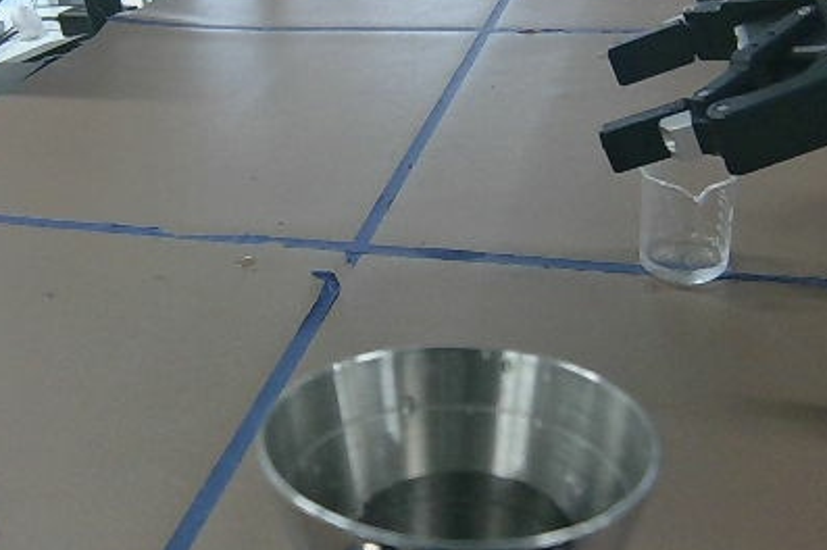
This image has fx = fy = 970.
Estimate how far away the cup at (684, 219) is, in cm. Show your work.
Physical span ≈ 4.5 cm
Opposite edges: (640, 219), (732, 219)
Apparent span = 732 − 640 = 92 px
Distance from the camera = focal length × physical span / apparent span = 970 × 4.5 / 92 = 47.4 cm
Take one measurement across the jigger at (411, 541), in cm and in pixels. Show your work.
Physical span ≈ 5.8 cm
Opposite edges: (292, 541), (623, 541)
Apparent span = 623 − 292 = 331 px
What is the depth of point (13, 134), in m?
0.776
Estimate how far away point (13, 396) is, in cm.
47.7
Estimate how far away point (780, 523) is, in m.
0.366
